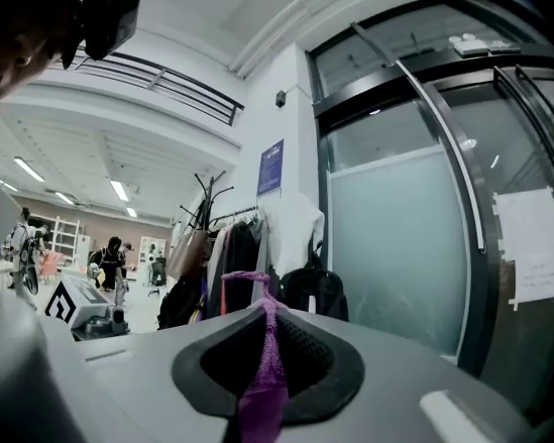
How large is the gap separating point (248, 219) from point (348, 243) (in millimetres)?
712

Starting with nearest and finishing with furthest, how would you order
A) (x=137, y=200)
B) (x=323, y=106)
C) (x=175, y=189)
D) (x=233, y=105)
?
(x=323, y=106)
(x=233, y=105)
(x=175, y=189)
(x=137, y=200)

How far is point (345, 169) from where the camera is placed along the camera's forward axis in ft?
3.81

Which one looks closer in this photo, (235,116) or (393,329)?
(393,329)

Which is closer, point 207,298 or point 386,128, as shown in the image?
point 207,298

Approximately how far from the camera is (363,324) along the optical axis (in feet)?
2.58

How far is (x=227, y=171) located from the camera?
2.03 metres

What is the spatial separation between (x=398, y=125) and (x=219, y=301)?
67.43 inches

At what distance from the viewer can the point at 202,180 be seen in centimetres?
271.6

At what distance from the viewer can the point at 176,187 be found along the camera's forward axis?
298.7 centimetres

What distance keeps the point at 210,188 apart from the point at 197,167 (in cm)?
174.3

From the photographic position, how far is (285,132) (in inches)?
48.07

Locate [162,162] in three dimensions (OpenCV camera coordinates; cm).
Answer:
(-192.3, -102.7, 215.9)

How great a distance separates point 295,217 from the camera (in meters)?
0.74

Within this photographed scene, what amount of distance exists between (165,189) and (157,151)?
141.2 cm

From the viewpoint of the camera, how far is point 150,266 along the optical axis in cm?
392.4

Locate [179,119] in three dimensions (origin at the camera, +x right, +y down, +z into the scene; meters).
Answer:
(-1.130, -1.217, 1.432)

